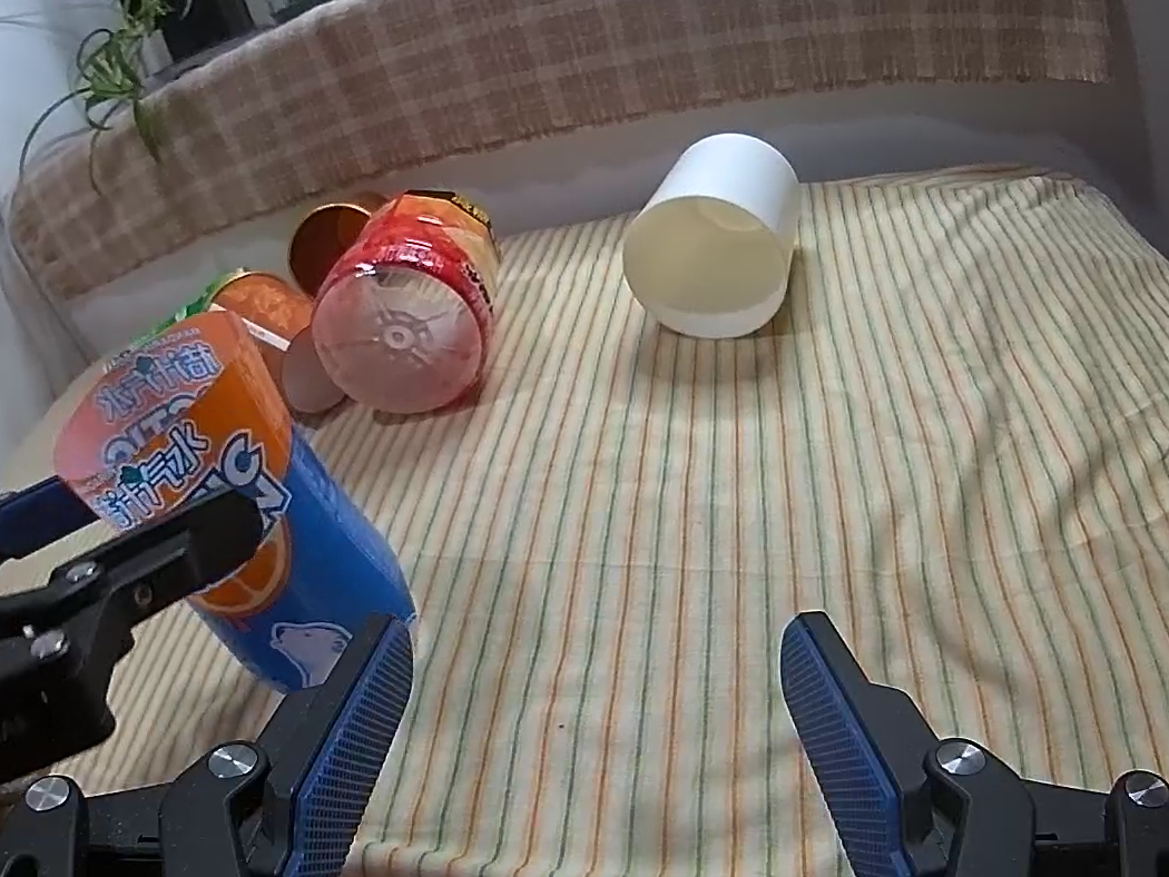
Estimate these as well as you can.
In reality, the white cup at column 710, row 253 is 6.8cm wide.
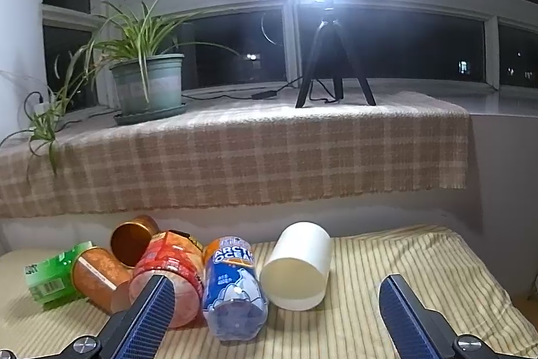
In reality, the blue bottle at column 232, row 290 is 5.8cm wide.
